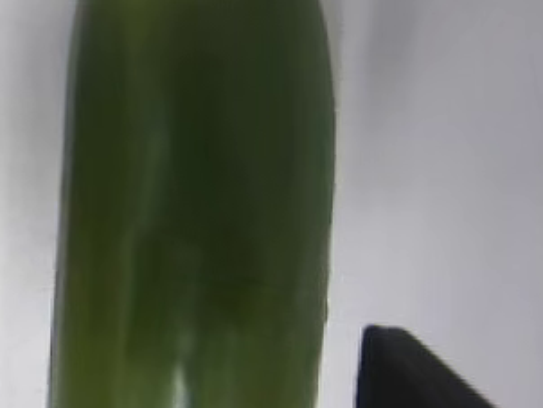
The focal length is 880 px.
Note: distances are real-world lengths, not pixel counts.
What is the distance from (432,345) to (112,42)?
3.56 inches

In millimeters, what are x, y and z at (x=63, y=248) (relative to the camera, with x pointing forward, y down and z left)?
(150, 8, 36)

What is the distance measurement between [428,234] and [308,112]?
0.151ft

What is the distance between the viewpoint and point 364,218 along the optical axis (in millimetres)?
174

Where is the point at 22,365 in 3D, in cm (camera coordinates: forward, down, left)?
(18.0, 3.4, 5.2)

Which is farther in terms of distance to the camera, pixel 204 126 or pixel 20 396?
pixel 20 396

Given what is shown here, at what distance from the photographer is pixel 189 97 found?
13.1 cm

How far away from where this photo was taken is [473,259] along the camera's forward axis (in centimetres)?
17.6

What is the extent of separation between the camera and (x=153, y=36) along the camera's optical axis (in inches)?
5.14

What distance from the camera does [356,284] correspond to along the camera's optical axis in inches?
6.98

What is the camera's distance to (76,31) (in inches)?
5.60

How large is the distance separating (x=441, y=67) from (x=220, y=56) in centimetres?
5.4

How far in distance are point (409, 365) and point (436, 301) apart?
0.073 m

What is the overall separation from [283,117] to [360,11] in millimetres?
39

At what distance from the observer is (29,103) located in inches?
6.61

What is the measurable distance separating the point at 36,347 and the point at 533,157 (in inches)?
4.12

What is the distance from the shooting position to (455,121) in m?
0.171

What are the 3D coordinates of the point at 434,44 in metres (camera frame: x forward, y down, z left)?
(0.167, -0.029, -0.030)

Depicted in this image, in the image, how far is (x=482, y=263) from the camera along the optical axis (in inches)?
6.95
